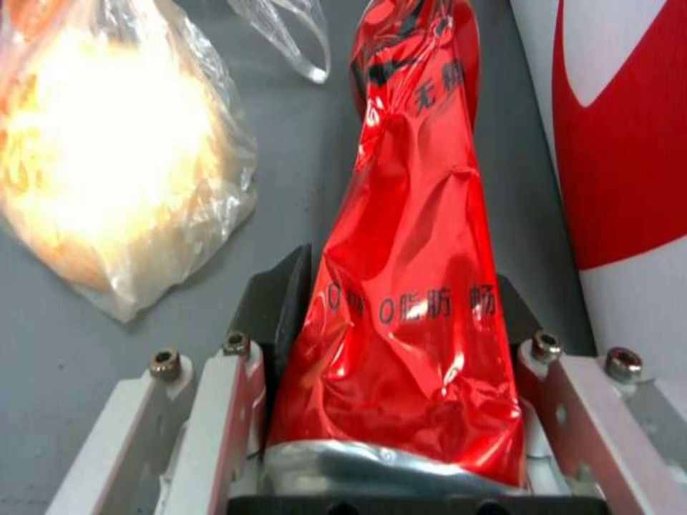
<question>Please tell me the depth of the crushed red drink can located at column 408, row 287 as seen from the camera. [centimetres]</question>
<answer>8.6 centimetres</answer>
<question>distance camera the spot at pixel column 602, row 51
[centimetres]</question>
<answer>11.7 centimetres</answer>
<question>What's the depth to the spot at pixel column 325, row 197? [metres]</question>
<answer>0.164 metres</answer>
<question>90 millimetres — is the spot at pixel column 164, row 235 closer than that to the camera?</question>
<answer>no</answer>
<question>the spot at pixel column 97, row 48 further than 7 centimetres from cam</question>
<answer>yes</answer>
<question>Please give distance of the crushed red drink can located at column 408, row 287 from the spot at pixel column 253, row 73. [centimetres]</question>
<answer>16.5 centimetres</answer>
